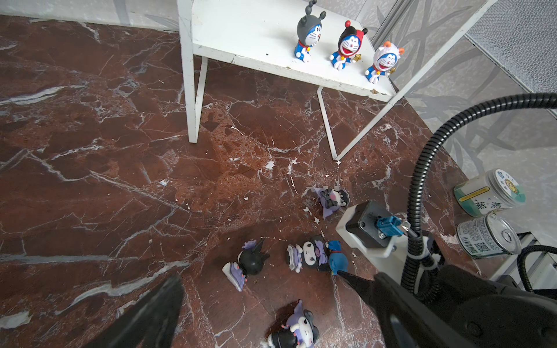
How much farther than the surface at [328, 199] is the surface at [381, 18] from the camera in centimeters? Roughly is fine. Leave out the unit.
37

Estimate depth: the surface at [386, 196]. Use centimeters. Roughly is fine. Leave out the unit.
42

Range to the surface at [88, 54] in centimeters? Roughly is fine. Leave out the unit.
35

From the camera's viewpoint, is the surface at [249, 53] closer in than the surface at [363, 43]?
yes

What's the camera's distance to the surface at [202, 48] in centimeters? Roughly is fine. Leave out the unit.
21

